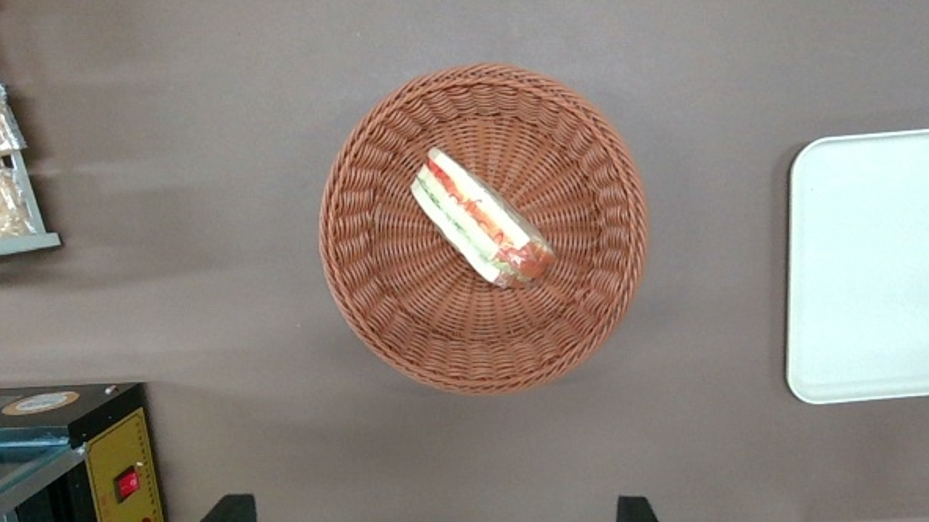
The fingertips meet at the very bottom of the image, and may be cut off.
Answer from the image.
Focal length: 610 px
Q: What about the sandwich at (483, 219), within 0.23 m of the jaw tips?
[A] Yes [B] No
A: [B]
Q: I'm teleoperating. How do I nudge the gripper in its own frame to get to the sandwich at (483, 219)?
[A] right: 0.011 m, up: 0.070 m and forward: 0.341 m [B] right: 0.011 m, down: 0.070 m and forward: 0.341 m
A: [A]
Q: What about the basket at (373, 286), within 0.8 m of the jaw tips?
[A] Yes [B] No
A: [A]
